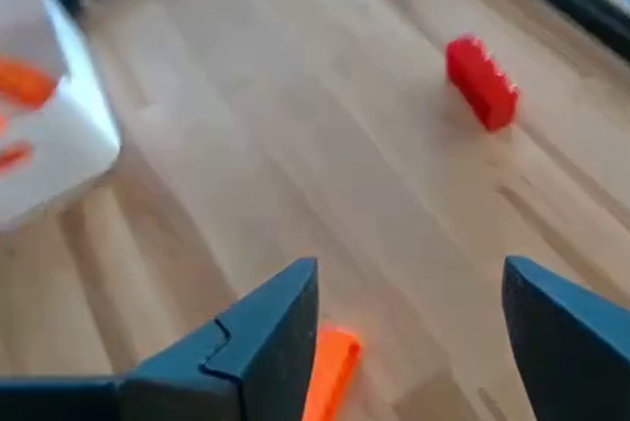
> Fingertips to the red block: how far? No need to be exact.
Roughly 26 cm.
